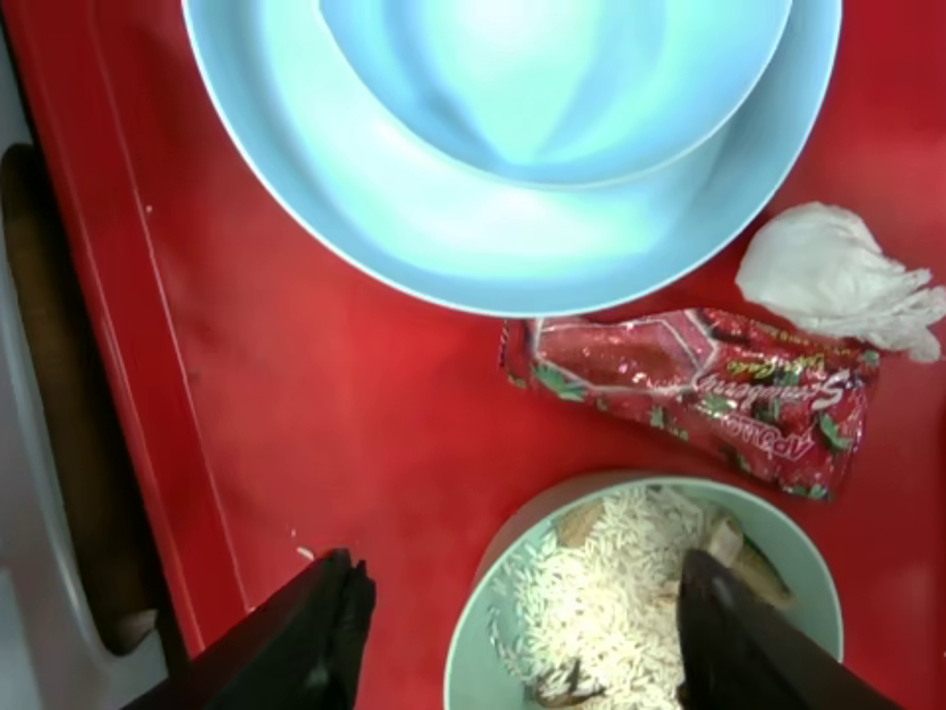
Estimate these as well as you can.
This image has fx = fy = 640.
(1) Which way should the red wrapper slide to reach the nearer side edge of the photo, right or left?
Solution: right
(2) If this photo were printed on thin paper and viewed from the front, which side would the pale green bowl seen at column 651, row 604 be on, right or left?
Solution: right
